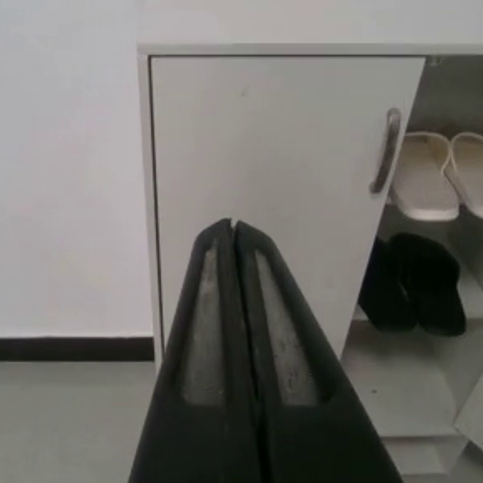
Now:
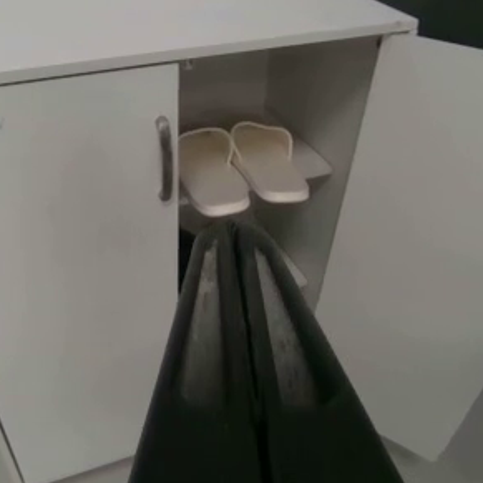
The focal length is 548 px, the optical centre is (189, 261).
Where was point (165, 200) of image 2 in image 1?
[374, 192]
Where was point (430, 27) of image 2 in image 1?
out of view
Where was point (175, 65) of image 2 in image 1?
[422, 59]
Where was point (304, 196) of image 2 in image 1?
out of view
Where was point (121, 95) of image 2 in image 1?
[363, 82]
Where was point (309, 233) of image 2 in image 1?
out of view
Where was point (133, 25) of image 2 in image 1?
[386, 17]
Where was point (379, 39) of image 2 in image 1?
out of view
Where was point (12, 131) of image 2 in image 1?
[254, 101]
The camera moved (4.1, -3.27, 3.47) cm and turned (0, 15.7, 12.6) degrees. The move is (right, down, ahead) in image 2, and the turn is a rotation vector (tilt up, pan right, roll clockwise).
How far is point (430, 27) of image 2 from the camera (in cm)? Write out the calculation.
Same point in image 1: out of view, so can't triangulate
Estimated depth ≈ 76.3 cm
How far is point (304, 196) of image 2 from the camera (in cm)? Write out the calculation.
Same point in image 1: out of view, so can't triangulate
Estimated depth ≈ 68.9 cm
